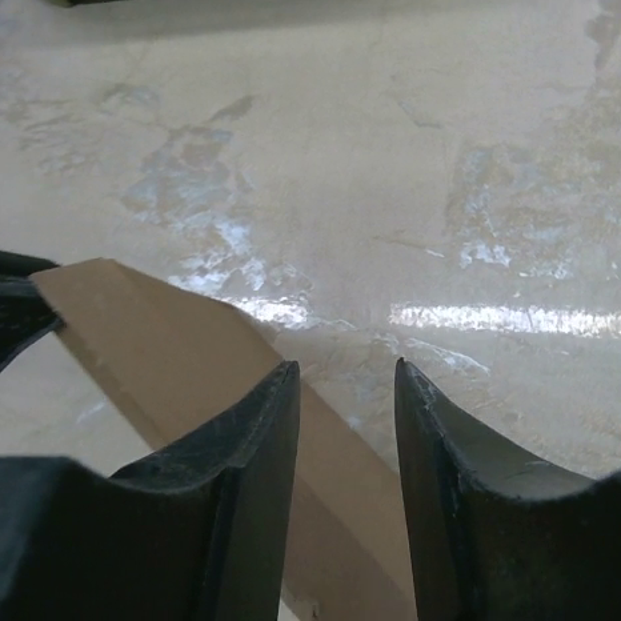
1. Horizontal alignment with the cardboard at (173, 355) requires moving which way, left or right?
Left.
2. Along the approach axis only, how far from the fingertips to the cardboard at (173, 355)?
Approximately 1.2 in.
